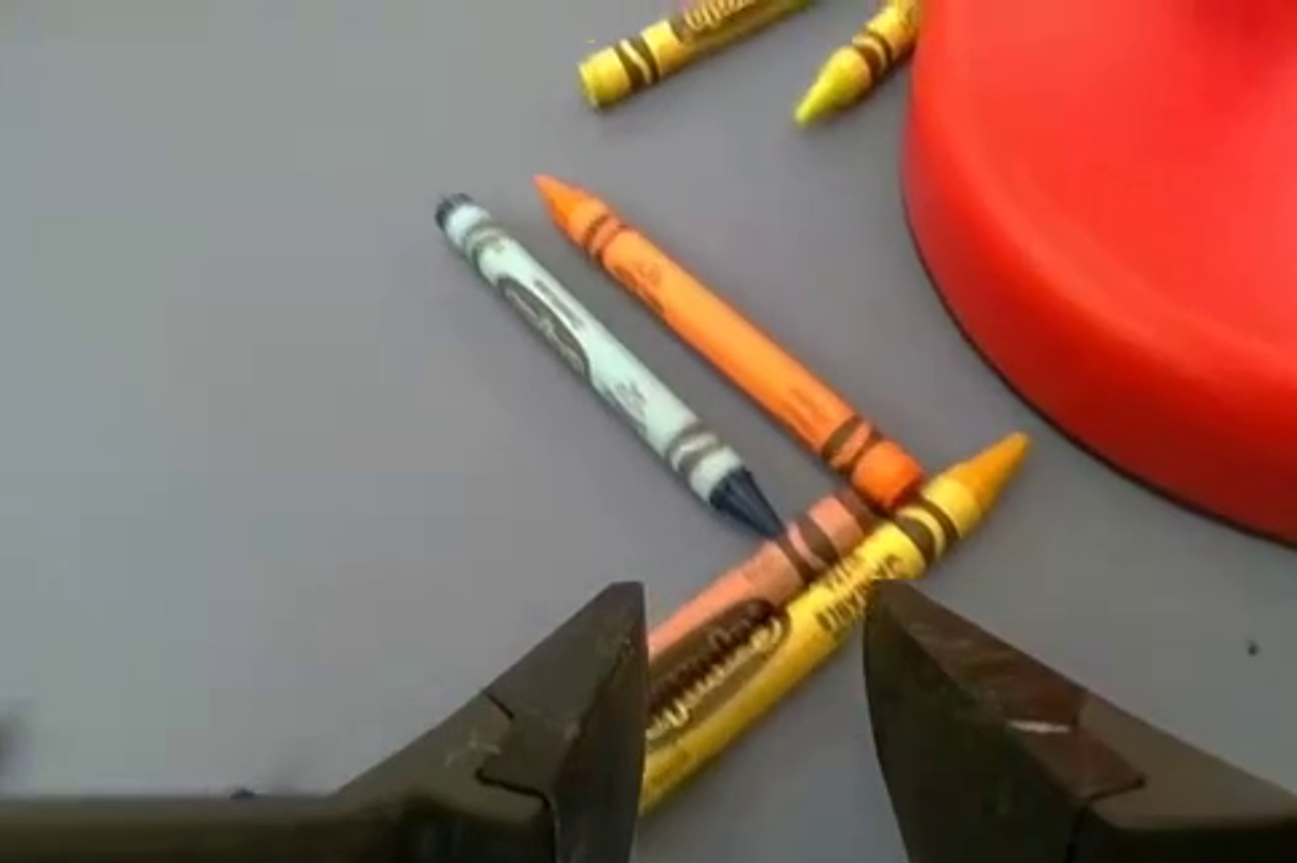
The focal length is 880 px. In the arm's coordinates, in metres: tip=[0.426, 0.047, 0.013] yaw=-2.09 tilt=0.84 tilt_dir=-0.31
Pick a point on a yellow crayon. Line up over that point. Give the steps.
Yellow crayon: pixel (899, 537)
Spot straight below the gripper: (774, 654)
Gap right in the picture ≈ 0.018 m
Gap up in the picture ≈ 0.016 m
Picture right, in the arm's axes = (cos(yaw), sin(yaw)) = (cos(-2.09), sin(-2.09)) = (-0.496, -0.868)
Picture up, in the arm's axes = (-sin(yaw), cos(yaw)) = (0.868, -0.496)
Move = gap right * picture right + gap up * picture up = 0.018 * (-0.496, -0.868) + 0.016 * (0.868, -0.496) = (0.005, -0.024) m
Target = tip + move = (0.426, 0.047) + (0.005, -0.024) = (0.431, 0.023) m
Distance to move = sqrt(0.005^2 + (-0.024)^2) = 0.025 m
Lined up already (within 0.02 m)? 0.025 >= 0.02, so no
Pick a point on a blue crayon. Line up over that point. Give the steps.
Blue crayon: pixel (588, 349)
Spot straight below the gripper: (774, 654)
Gap right in the picture ≈ -0.028 m
Gap up in the picture ≈ 0.052 m
Picture right, in the arm's axes = (cos(yaw), sin(yaw)) = (cos(-2.09), sin(-2.09)) = (-0.496, -0.868)
Picture up, in the arm's axes = (-sin(yaw), cos(yaw)) = (0.868, -0.496)
Move = gap right * picture right + gap up * picture up = -0.028 * (-0.496, -0.868) + 0.052 * (0.868, -0.496) = (0.059, -0.001) m
Target = tip + move = (0.426, 0.047) + (0.059, -0.001) = (0.485, 0.046) m
Distance to move = sqrt(0.059^2 + (-0.001)^2) = 0.059 m
Lined up already (within 0.02 m)? 0.059 >= 0.02, so no
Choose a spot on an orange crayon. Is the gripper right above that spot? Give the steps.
Orange crayon: pixel (722, 339)
Spot straight below the gripper: (774, 654)
Gap right in the picture ≈ -0.006 m
Gap up in the picture ≈ 0.052 m
Picture right, in the arm's axes = (cos(yaw), sin(yaw)) = (cos(-2.09), sin(-2.09)) = (-0.496, -0.868)
Picture up, in the arm's axes = (-sin(yaw), cos(yaw)) = (0.868, -0.496)
Move = gap right * picture right + gap up * picture up = -0.006 * (-0.496, -0.868) + 0.052 * (0.868, -0.496) = (0.048, -0.021) m
Target = tip + move = (0.426, 0.047) + (0.048, -0.021) = (0.474, 0.026) m
Distance to move = sqrt(0.048^2 + (-0.021)^2) = 0.052 m
Lined up (within 0.02 m)? 0.052 >= 0.02, so no
